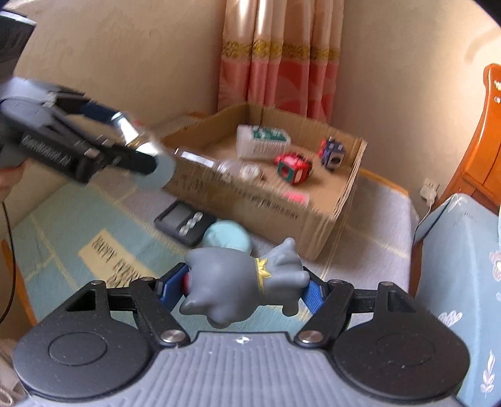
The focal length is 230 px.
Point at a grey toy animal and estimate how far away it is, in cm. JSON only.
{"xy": [227, 283], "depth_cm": 10.9}
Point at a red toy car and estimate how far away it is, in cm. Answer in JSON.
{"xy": [294, 168], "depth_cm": 32.2}
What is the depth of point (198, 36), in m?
0.46
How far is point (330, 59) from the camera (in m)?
0.74
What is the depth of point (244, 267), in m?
0.12
